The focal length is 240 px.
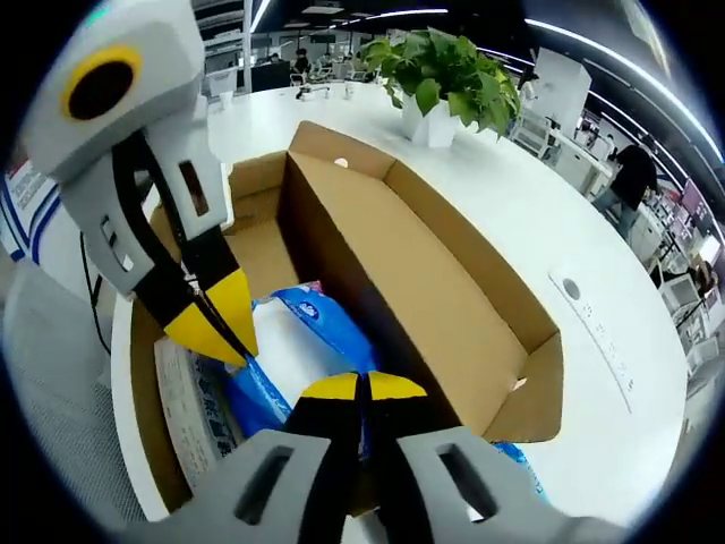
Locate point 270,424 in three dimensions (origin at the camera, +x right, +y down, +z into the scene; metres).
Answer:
(-0.047, 0.079, 0.094)

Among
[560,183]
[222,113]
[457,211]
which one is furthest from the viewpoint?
[222,113]

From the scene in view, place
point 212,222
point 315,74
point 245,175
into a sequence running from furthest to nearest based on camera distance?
point 315,74, point 245,175, point 212,222

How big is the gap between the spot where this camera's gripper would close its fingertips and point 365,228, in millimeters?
98

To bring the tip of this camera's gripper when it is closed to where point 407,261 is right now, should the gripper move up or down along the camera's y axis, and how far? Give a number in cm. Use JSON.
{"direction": "up", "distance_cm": 6.0}

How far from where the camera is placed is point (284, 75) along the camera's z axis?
1.980 meters

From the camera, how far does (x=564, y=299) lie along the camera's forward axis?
0.244m

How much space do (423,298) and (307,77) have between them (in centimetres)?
596.0

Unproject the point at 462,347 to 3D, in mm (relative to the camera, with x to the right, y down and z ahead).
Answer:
(59, 47, 128)

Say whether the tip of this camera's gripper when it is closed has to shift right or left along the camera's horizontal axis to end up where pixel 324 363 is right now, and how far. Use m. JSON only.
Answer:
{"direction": "left", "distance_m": 0.033}

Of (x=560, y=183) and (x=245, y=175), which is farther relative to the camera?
(x=560, y=183)

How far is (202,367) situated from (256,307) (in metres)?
0.060

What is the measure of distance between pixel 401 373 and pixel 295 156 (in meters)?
0.221

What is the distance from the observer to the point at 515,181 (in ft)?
1.508

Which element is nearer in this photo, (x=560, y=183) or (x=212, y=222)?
(x=212, y=222)

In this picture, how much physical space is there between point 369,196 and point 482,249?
0.129m

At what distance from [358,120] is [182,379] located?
0.710 meters

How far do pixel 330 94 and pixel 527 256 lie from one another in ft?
3.536

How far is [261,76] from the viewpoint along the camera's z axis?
1775 millimetres

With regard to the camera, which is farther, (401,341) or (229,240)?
(229,240)

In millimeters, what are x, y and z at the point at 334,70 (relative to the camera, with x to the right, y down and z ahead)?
(-662, -4615, 4153)

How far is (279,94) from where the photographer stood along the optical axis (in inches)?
37.47

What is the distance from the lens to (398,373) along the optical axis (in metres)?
0.123

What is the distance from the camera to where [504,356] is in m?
0.150

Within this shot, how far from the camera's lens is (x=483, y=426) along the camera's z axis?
0.281 feet

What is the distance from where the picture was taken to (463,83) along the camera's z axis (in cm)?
33.3

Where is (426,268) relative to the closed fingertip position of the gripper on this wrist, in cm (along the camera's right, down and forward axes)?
(3.8, -5.5, 5.5)
